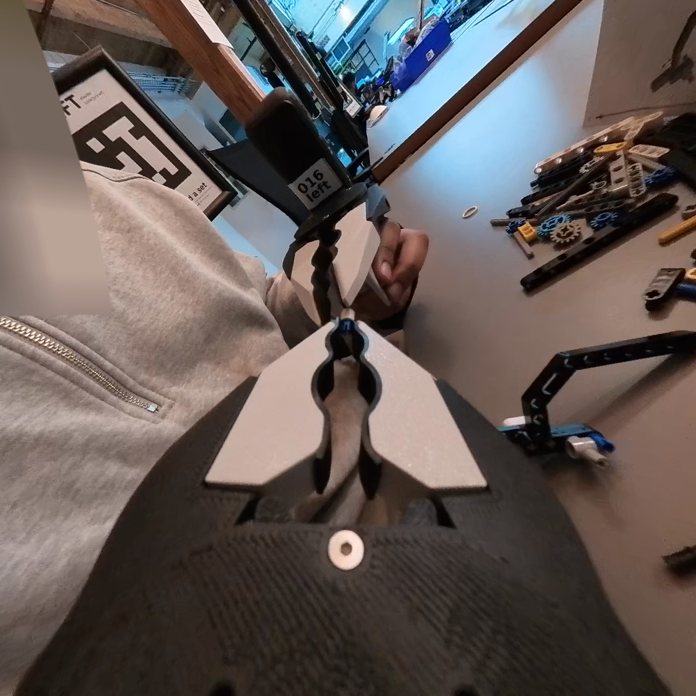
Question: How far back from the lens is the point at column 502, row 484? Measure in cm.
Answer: 6.4 cm.

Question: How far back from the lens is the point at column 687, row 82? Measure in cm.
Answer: 19.3 cm.

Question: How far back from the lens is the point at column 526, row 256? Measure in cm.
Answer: 22.9 cm.

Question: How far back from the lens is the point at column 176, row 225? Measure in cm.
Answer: 29.4 cm.

